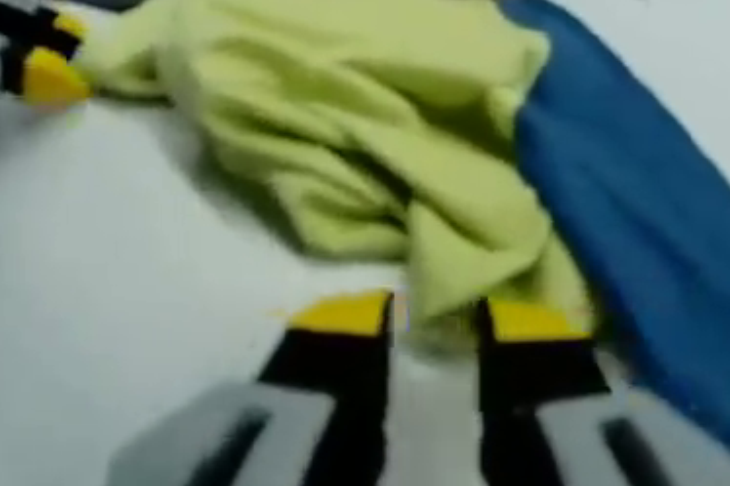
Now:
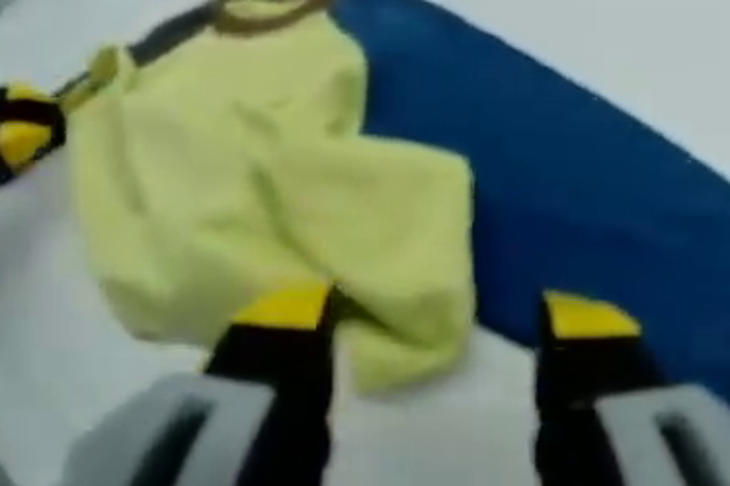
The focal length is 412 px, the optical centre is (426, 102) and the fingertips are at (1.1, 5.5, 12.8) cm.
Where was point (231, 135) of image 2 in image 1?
[365, 62]
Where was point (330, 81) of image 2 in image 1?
[488, 60]
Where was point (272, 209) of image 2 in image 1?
[386, 139]
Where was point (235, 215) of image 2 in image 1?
[346, 129]
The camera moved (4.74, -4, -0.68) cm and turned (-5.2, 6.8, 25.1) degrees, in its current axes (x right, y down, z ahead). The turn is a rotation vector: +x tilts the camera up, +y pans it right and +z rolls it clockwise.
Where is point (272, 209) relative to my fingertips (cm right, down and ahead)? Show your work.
Match in image 1: (386, 139)
Lens distortion: too large to triangulate
Depth by eye ≈ 16.1 cm
Right of the camera ≈ -6.5 cm
Down from the camera ≈ 4.5 cm
From the fingertips = (right, down, depth) - fingertips = (-6.5, 4.5, 16.1) - (1.1, 5.5, 12.8) = (-7.6, -1.0, 3.3) cm
Between the fingers? no
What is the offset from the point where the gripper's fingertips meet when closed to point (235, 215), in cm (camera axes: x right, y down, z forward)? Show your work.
Match in image 1: (346, 129)
Lens distortion: too large to triangulate
Depth by eye ≈ 15.6 cm
Right of the camera ≈ -8.1 cm
Down from the camera ≈ 4.8 cm
From the fingertips = (right, down, depth) - fingertips = (-8.1, 4.8, 15.6) - (1.1, 5.5, 12.8) = (-9.2, -0.7, 2.8) cm
Between the fingers? no
